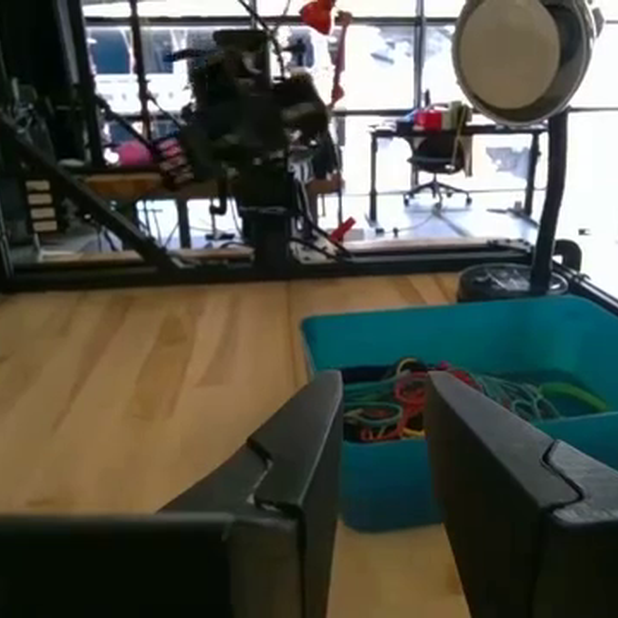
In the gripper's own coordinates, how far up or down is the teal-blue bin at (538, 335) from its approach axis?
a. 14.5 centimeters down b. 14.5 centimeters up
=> a
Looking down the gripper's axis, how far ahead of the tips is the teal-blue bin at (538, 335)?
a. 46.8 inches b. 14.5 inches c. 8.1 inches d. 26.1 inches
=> b
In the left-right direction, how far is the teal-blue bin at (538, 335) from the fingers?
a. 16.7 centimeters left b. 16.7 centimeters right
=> b
